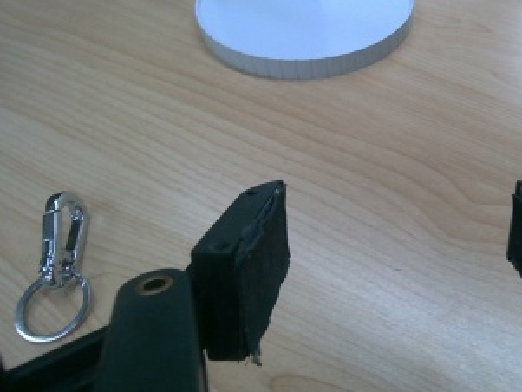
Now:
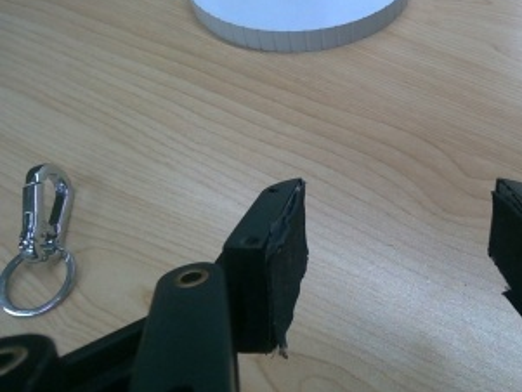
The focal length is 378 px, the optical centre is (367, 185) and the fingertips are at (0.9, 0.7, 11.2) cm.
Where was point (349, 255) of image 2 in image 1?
[358, 280]
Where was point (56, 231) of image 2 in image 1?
[73, 257]
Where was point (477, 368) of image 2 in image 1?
out of view
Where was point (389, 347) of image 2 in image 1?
[398, 371]
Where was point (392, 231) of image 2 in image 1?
[400, 256]
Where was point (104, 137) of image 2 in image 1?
[118, 164]
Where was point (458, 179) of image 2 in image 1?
[462, 204]
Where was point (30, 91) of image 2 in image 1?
[46, 118]
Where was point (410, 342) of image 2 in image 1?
[419, 366]
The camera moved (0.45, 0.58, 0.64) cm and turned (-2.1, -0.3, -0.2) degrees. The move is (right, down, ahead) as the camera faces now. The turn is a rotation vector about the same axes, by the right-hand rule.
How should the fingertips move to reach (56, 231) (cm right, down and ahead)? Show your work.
Match in image 1: (73, 257)
Lens distortion: small
With the camera's turn undone = (73, 257) rotated by (2.1, 0.3, 0.2) degrees = (78, 241)
Disparity in x = 78 - 56 = 22 px
Pixels from centre = 78 - 367 = -289 px
Depth = (focal length * move right - pixels from centre * move ahead) / disparity = (378 * 0.45 - (-289) * 0.64) / 22 = (170.1 - (-184.96)) / 22 = 355.06 / 22 = 16.1 cm
Right of the camera: about -13.4 cm
Down from the camera: about 2.0 cm
From the fingertips = (right, down, depth) - fingertips = (-13.4, 2.0, 16.1) - (0.9, 0.7, 11.2) = (-14.3, 1.3, 4.9) cm
If I closed now, would that point be between the fingertips? no
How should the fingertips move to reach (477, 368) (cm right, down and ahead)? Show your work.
Match in image 1: out of view, so can't triangulate
Depth by eye: about 14.5 cm
Right of the camera = (x - centre x) * depth / focal length = (477 - 367) * 14.5 / 378 = 4.2 cm
Down from the camera = (y - centre y) * depth / focal length = (368 - 185) * 14.5 / 378 = 7.0 cm
From the fingertips = (right, down, depth) - fingertips = (4.2, 7.0, 14.5) - (0.9, 0.7, 11.2) = (3.3, 6.3, 3.3) cm
If I closed now, would that point be between the fingertips? no
